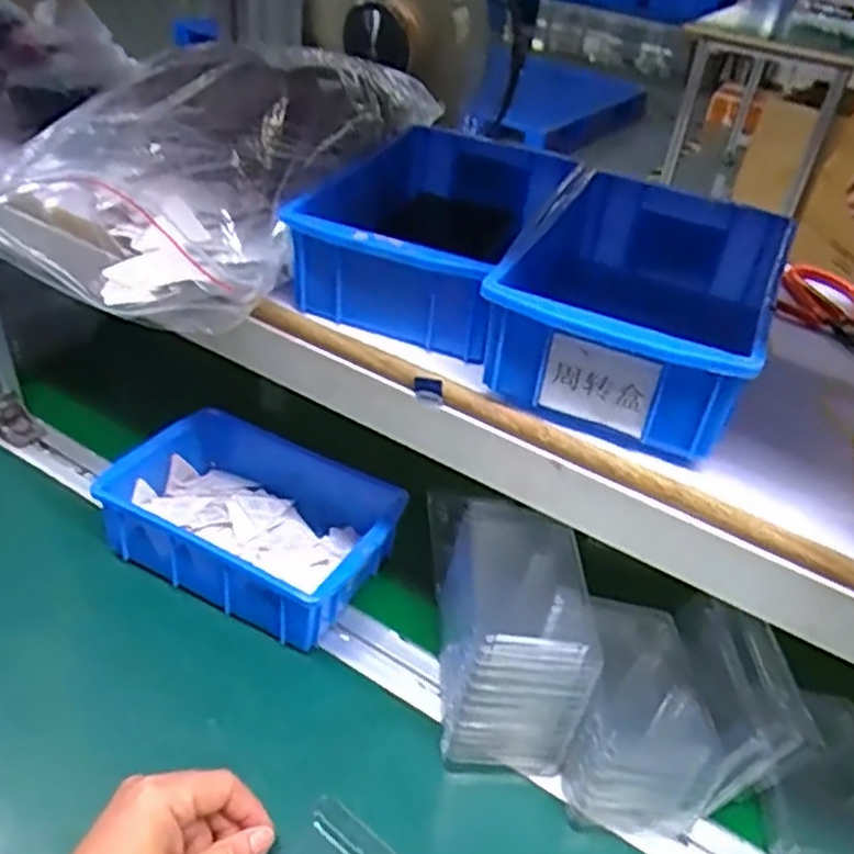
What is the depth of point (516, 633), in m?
0.48
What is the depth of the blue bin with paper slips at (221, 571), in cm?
61.5
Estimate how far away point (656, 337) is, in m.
0.41
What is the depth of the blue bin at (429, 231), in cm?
51.0
